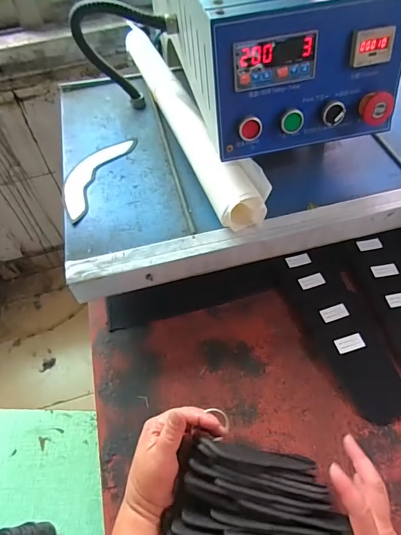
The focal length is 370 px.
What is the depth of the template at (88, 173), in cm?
60.5
